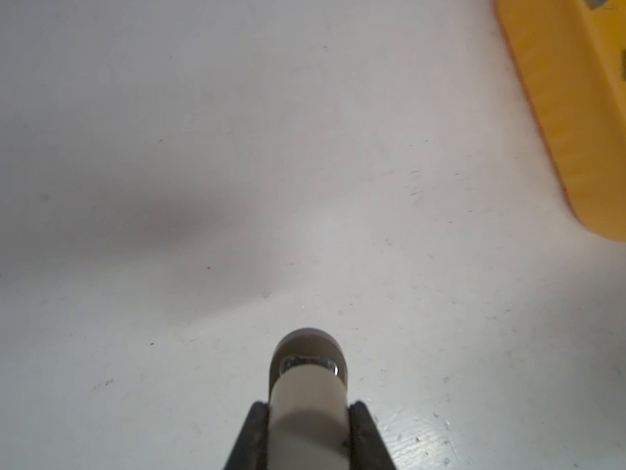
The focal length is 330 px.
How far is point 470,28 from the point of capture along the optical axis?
0.855 feet

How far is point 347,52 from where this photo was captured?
240 millimetres

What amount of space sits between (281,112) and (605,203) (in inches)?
8.99

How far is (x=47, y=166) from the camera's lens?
19.8cm

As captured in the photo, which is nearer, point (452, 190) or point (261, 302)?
point (261, 302)

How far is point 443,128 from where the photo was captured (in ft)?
0.812

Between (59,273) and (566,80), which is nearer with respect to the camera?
(59,273)

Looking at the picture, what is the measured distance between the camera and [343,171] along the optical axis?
9.08 inches

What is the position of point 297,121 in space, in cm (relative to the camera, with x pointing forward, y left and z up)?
(22.8, 1.1, 7.4)

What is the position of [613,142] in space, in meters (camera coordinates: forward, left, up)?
(0.206, -0.186, 0.053)

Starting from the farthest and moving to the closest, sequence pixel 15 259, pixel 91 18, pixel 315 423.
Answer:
pixel 91 18 > pixel 15 259 > pixel 315 423

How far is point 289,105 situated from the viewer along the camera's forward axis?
0.750ft

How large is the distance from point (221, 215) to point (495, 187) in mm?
202

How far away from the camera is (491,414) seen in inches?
9.12

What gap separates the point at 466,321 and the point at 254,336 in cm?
14.7

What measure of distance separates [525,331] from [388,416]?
0.116 metres

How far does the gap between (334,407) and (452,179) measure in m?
0.205

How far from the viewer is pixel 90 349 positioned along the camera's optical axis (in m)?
0.193

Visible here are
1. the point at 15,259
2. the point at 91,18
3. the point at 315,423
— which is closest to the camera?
the point at 315,423

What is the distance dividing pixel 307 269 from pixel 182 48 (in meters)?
0.163

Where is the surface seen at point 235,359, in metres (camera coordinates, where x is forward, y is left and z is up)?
(0.206, 0.048, -0.072)

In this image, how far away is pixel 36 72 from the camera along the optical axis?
0.202 metres

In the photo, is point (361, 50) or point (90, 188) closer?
point (90, 188)
